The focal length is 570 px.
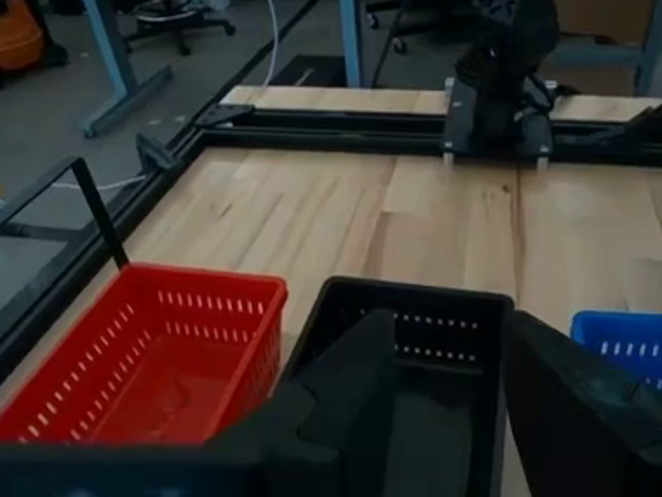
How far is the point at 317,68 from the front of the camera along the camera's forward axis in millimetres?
2848

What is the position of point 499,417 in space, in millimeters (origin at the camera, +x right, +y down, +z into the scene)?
(83, 83, 270)

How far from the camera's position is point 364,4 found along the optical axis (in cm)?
359.6

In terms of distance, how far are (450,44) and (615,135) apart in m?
2.905

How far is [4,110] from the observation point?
324.5 cm

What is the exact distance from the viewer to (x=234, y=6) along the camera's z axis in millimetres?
4450

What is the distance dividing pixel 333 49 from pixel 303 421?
347.5cm

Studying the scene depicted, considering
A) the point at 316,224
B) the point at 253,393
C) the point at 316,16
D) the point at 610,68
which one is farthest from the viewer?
the point at 316,16

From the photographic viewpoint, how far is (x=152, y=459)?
0.116 feet

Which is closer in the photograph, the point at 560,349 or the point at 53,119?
the point at 560,349

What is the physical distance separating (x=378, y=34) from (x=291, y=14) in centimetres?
84.3

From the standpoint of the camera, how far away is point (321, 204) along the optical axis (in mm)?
614

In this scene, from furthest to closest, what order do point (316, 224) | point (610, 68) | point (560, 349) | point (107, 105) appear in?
point (107, 105), point (610, 68), point (316, 224), point (560, 349)

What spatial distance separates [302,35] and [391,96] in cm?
299.9

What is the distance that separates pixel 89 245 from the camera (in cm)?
56.9

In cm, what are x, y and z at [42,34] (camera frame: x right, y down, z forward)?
(-173.9, -130.8, 365.3)

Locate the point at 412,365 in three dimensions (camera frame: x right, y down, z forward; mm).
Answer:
(54, 76, 367)

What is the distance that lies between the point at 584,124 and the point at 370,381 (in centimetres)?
67.5

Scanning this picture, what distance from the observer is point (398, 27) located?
3368 millimetres

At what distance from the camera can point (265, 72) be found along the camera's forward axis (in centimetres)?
324.0

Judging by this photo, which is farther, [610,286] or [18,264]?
[18,264]

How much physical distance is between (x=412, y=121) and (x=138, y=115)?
2.587 meters
